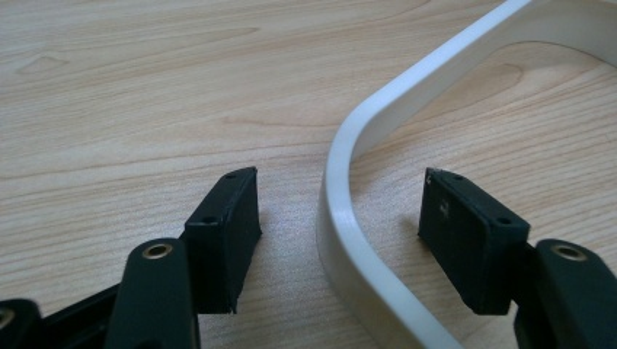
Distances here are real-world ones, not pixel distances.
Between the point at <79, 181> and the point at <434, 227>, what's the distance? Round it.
5 in
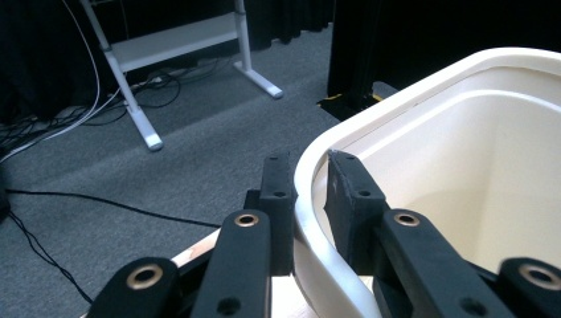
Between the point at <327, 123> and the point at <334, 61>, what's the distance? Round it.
12 in
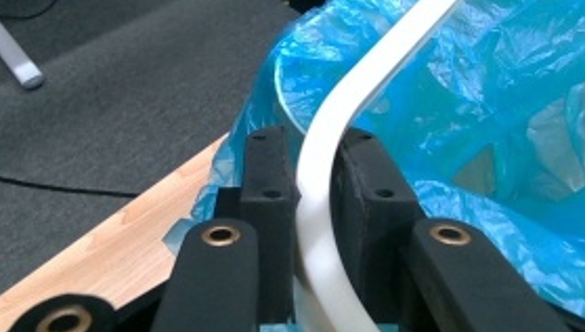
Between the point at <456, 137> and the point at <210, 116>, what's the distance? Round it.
47 in
